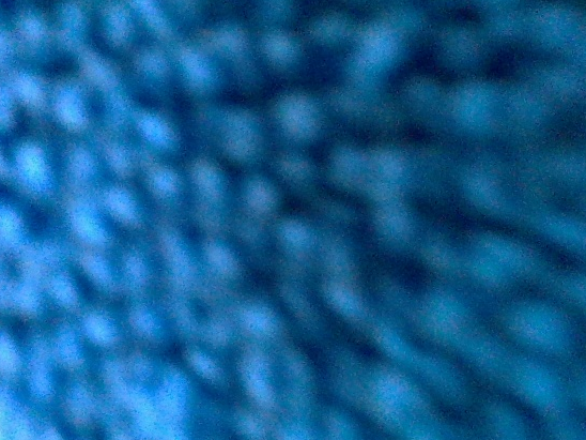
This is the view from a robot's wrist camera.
For this image, determine the depth of the point at (422, 439). [cm] Round it. Digits only. Answer: 3
What is the distance between the point at (422, 439) and the point at (463, 59), measured point to point? [cm] Round it. Digits only. Answer: 3
Could you estimate how far the point at (463, 59) is from the camera? [cm] Round it. Digits only. Answer: 3
What is the depth value of the point at (529, 112)? [cm] Round it. Digits only. Answer: 3
